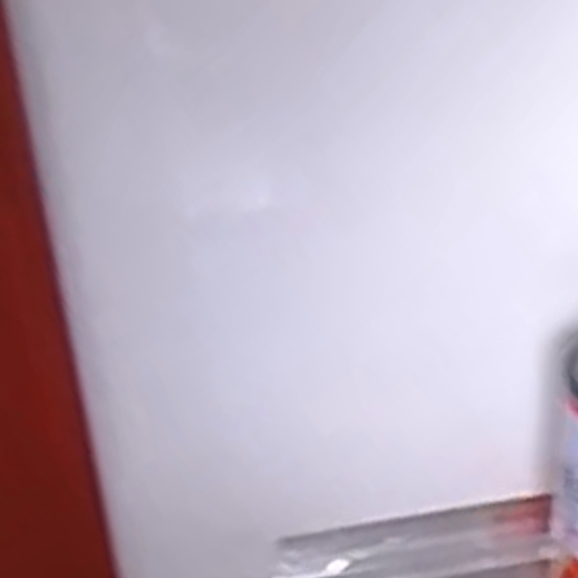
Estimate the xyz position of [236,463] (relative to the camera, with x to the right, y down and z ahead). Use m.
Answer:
(-0.034, 0.114, 0.907)

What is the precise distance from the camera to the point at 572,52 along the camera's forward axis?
80.1cm

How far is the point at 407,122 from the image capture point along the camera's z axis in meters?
0.825

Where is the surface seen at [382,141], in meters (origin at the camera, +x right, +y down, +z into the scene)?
(0.056, -0.088, 0.828)

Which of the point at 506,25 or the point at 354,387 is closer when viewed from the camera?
the point at 506,25

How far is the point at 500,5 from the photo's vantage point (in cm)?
78.2

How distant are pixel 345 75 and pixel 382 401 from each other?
0.216 metres

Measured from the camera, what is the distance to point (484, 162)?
838 mm

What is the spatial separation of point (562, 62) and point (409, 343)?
20.2 centimetres

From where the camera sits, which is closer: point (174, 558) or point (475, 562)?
point (475, 562)

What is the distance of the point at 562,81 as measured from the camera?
0.810m

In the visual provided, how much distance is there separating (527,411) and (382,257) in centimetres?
13.4

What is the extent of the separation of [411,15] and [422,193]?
11.4 centimetres

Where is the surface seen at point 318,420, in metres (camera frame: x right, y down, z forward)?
(0.020, 0.085, 0.896)

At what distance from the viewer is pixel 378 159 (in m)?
0.837

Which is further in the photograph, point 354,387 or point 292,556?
point 354,387

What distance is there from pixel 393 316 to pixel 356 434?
0.081m

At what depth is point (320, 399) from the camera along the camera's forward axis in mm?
894

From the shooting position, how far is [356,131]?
826 mm

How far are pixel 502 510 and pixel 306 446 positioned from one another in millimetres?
160

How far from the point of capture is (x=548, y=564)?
782 millimetres
